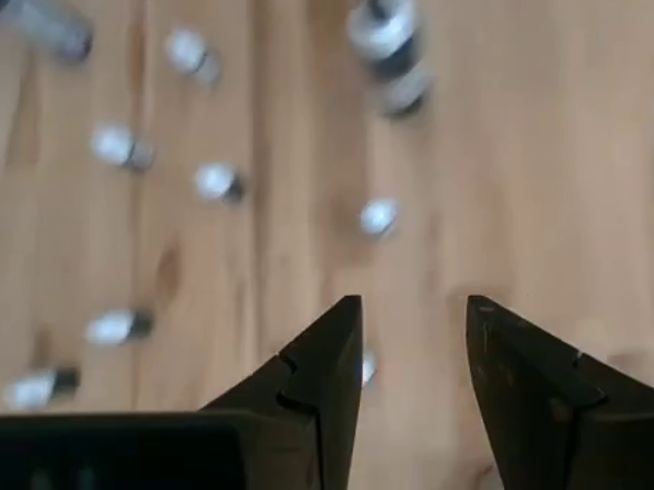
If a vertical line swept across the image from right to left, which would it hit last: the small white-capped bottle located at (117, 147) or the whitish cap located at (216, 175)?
the small white-capped bottle
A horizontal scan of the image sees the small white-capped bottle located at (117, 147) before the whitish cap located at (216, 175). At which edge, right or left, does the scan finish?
right
